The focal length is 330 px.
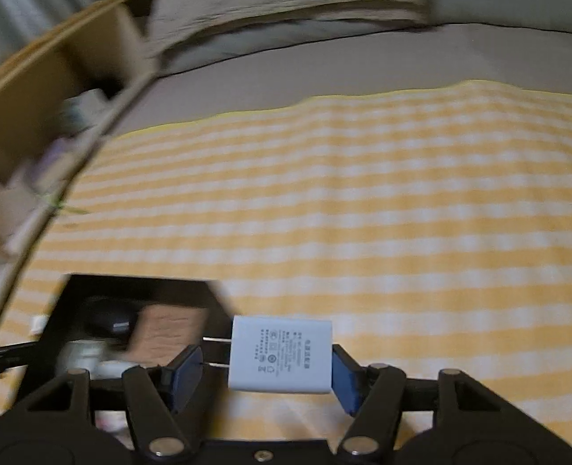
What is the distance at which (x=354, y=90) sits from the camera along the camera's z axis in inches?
19.54

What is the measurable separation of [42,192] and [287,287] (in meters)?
0.563

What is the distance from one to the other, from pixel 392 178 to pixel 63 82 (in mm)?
993

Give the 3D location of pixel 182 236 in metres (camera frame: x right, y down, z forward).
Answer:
(-0.127, 0.003, 0.396)

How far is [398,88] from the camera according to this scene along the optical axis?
0.464 meters

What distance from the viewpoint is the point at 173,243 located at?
0.392m

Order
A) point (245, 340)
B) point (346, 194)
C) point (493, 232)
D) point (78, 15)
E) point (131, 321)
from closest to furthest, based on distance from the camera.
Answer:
point (245, 340)
point (493, 232)
point (131, 321)
point (346, 194)
point (78, 15)

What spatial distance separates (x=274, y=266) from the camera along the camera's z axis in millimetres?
328

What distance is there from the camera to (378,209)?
33.1 cm

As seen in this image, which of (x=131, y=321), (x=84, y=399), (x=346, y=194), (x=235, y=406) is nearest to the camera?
(x=84, y=399)

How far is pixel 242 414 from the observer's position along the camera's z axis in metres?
0.237

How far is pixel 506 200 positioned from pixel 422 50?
0.413 m

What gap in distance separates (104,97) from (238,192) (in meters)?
0.713

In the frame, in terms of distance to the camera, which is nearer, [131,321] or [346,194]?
[131,321]

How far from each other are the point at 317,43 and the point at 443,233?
611mm

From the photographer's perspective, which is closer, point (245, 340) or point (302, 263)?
point (245, 340)

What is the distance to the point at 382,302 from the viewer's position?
0.265 meters

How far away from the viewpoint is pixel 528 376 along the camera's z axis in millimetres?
180

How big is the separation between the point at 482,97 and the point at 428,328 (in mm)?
341

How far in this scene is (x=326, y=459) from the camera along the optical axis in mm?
49

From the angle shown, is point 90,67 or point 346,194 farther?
point 90,67

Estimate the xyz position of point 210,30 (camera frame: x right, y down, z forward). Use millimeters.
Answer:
(-180, -515, 708)

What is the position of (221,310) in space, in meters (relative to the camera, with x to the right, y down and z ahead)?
(-0.051, 0.062, 0.254)
